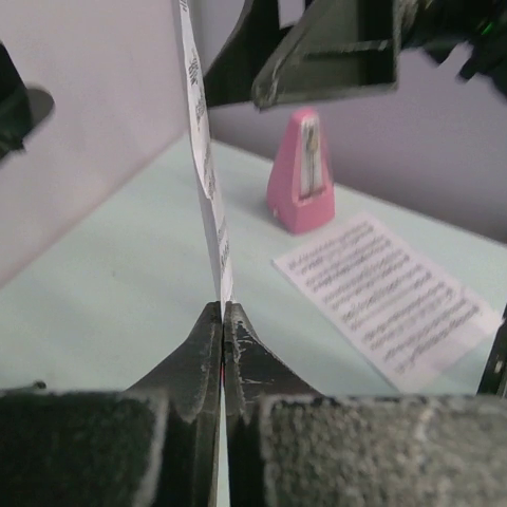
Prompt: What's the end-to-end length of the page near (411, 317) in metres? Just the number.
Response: 0.294

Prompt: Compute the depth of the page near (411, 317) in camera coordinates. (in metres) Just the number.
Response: 0.678

